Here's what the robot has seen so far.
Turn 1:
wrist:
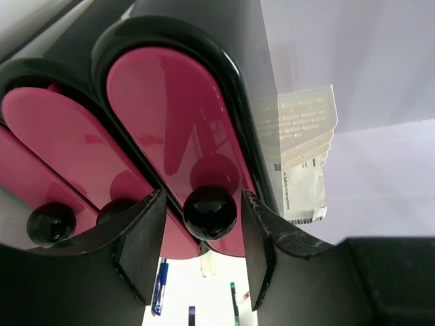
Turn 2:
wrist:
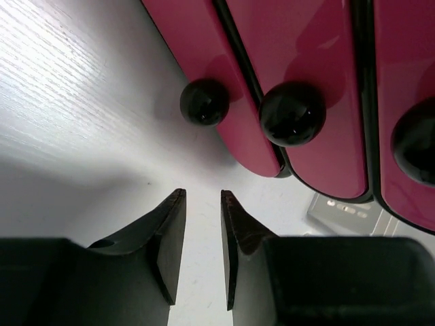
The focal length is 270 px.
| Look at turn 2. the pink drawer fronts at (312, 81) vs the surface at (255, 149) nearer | The pink drawer fronts at (312, 81). |
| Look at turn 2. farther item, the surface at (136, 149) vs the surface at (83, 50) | The surface at (136, 149). |
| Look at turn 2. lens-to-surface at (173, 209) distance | 11.0 centimetres. |
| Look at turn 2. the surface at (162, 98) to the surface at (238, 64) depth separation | 4.1 centimetres. |
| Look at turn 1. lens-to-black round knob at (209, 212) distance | 14.0 centimetres. |
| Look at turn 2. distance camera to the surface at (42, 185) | 14.6 centimetres. |
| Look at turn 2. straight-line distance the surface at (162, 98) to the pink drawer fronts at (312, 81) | 10.2 centimetres. |
